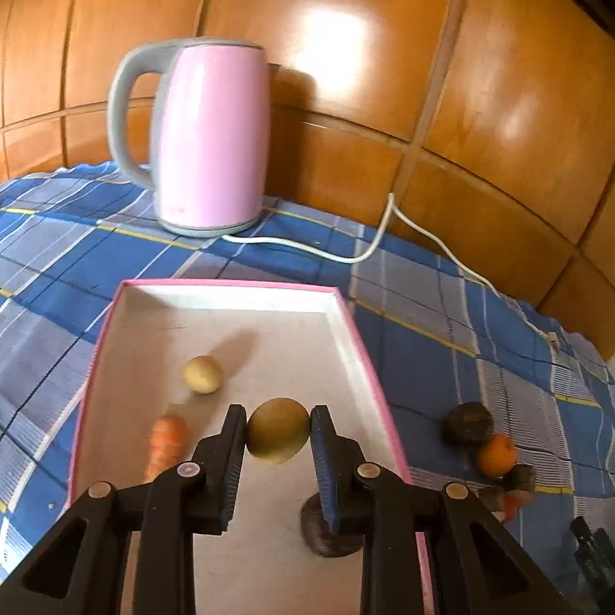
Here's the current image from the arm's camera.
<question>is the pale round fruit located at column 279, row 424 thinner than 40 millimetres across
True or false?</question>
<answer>True.</answer>
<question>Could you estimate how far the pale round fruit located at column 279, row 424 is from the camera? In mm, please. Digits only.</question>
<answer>107</answer>
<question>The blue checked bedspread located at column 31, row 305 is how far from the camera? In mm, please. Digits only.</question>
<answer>226</answer>
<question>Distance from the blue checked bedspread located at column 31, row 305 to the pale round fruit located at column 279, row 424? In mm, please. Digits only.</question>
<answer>286</answer>
